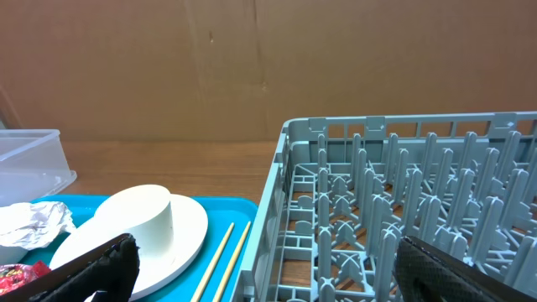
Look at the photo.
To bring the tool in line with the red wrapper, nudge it left.
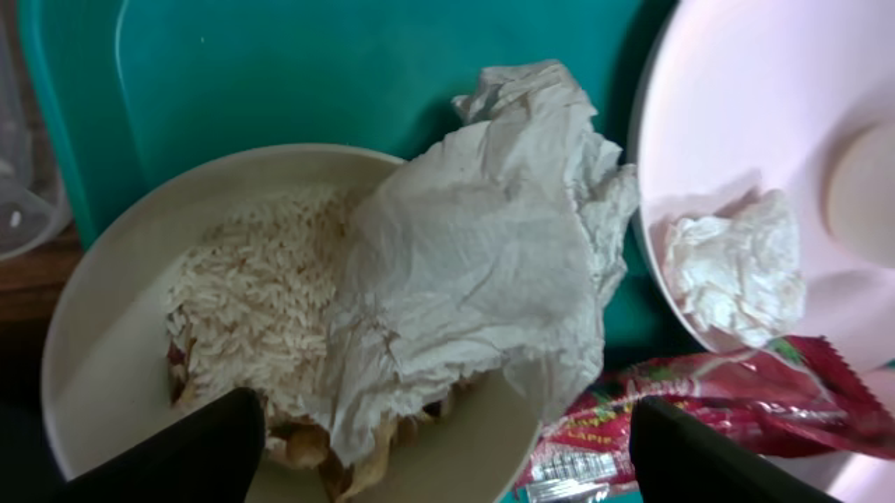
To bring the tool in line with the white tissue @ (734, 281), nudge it right.
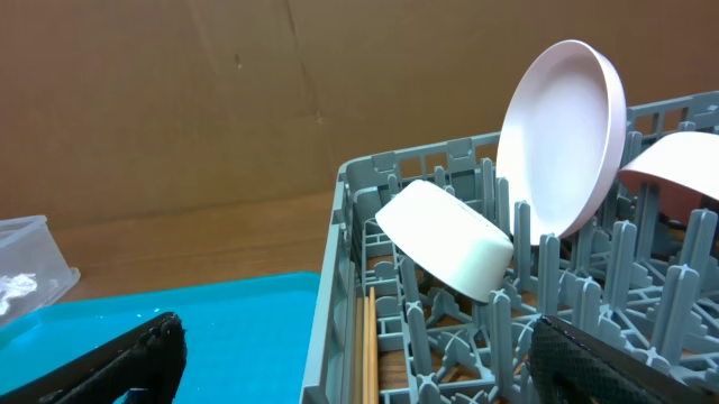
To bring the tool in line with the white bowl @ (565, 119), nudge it right.
